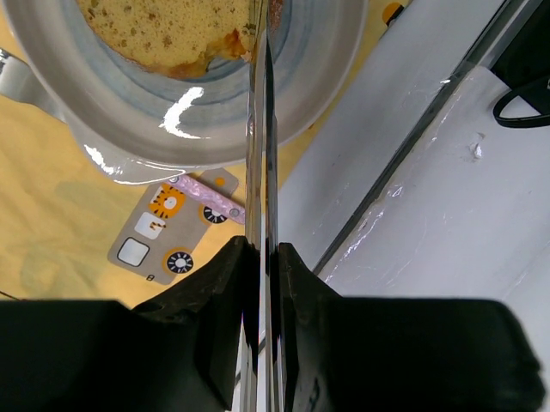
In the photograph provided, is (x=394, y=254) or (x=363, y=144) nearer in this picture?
(x=363, y=144)

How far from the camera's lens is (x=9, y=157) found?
21.0 cm

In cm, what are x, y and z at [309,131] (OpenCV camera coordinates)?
(2.3, -5.1, 22.3)

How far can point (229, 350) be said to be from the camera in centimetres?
9.3

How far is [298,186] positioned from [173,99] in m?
0.098

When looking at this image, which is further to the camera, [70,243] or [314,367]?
[70,243]

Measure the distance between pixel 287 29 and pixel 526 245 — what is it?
247mm

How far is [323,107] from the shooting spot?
19.8 cm

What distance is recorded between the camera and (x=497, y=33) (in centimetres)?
21.1

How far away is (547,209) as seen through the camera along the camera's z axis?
0.257 metres

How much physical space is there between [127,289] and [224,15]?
197mm

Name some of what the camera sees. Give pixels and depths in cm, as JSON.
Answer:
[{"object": "pale grey round plate", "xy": [318, 76], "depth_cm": 20.2}, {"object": "yellow printed placemat", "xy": [51, 215], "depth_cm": 22.5}]

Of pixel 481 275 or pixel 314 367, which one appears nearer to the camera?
pixel 314 367

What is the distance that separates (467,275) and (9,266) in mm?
345

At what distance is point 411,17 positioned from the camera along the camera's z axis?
0.669 ft

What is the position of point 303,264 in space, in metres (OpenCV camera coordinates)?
(0.009, 0.018, 0.109)

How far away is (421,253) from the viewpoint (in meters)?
0.261

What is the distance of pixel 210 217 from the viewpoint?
237mm
